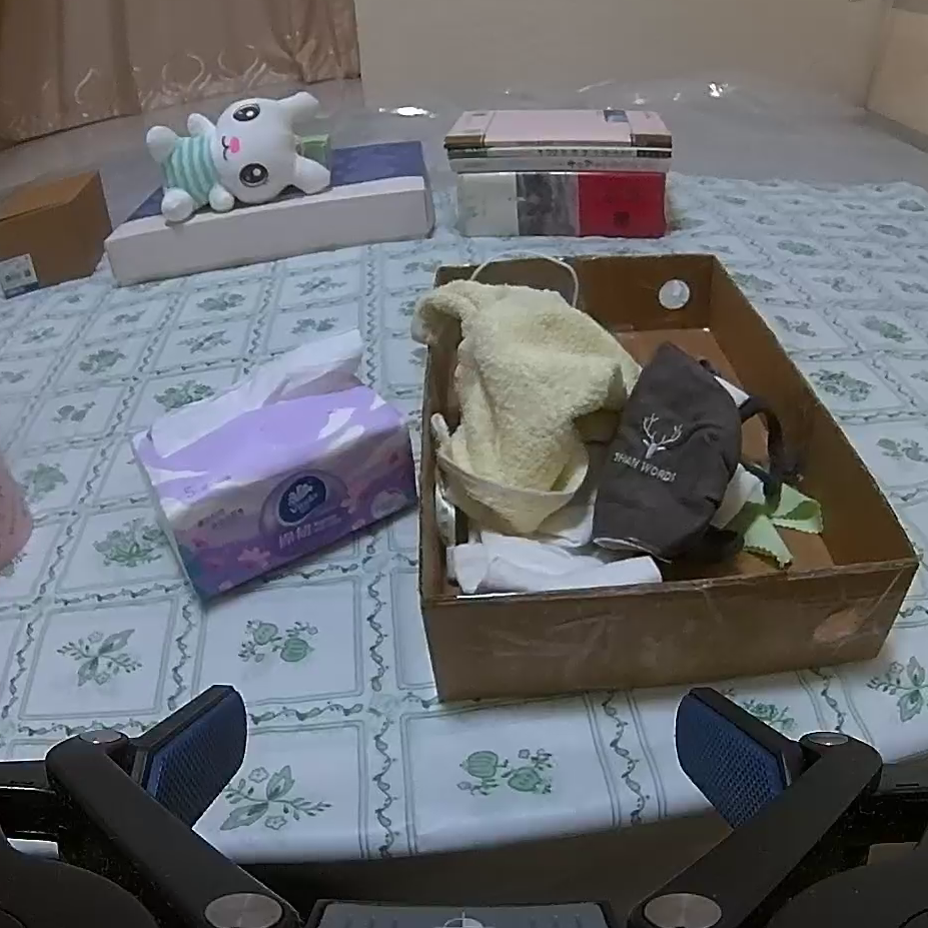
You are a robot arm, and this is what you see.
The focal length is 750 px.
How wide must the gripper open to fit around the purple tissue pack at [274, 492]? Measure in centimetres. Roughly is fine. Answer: 14 centimetres
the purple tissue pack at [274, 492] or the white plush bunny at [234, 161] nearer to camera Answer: The purple tissue pack
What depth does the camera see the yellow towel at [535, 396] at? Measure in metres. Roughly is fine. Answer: 0.36 metres
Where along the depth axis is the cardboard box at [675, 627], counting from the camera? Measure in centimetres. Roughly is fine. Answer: 30 centimetres
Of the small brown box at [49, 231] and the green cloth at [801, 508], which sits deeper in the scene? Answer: The small brown box
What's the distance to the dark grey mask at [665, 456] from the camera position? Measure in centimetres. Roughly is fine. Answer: 35 centimetres
